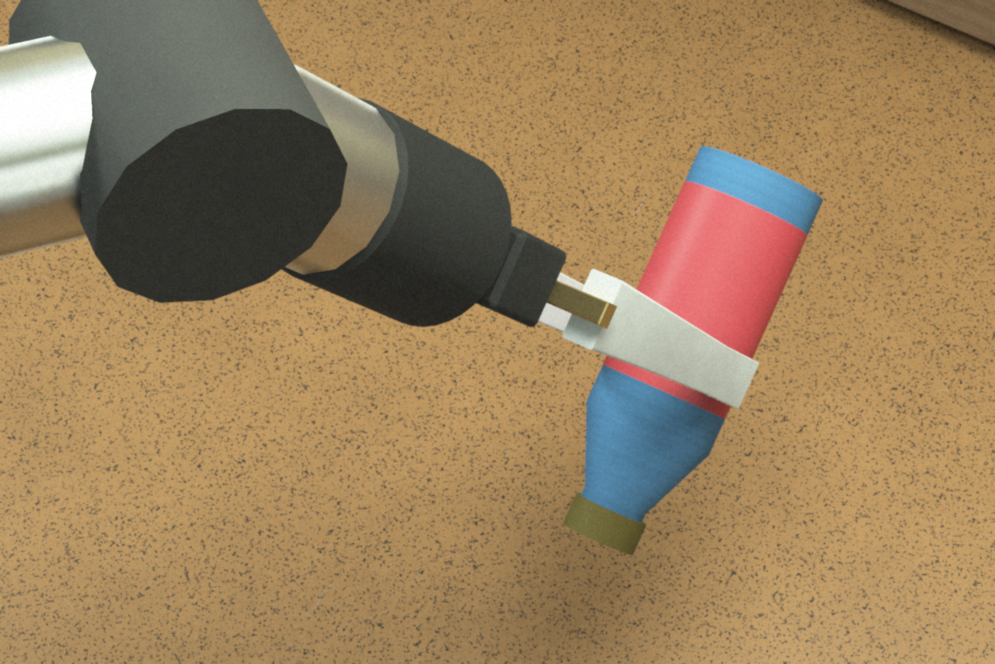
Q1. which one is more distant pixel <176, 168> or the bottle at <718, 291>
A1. The bottle at <718, 291>

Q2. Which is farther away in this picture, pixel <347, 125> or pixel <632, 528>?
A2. Pixel <632, 528>

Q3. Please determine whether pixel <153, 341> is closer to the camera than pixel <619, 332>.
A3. No

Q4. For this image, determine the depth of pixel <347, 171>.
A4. 27.0 inches

